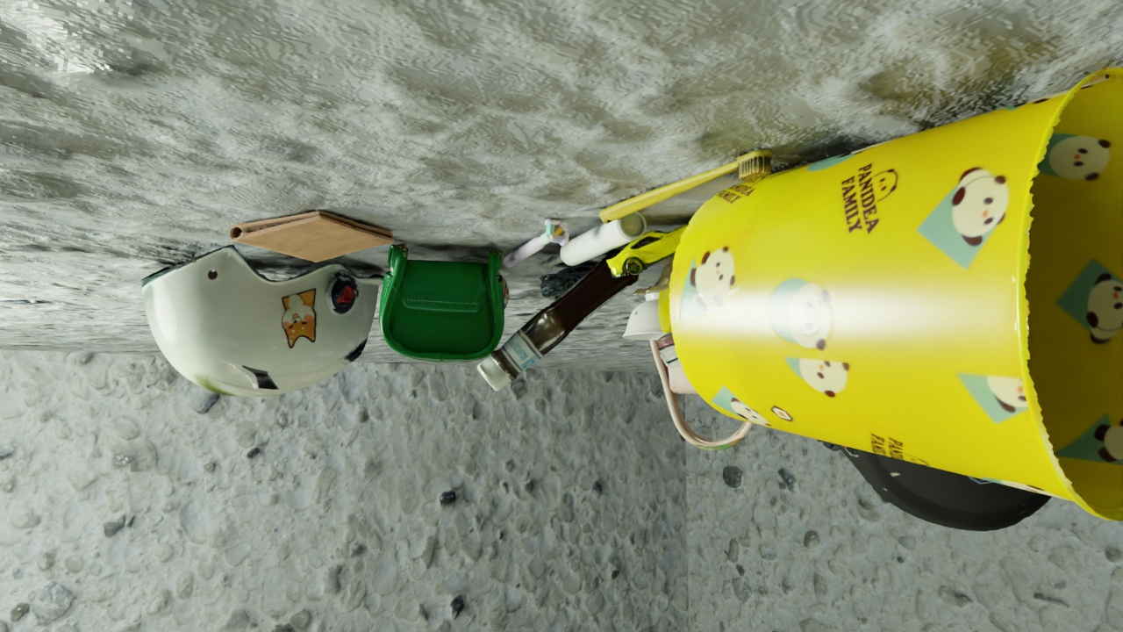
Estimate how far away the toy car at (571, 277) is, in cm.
95.7
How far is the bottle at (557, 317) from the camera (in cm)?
85.9
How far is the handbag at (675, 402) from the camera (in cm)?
131.3
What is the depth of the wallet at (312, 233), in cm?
75.9
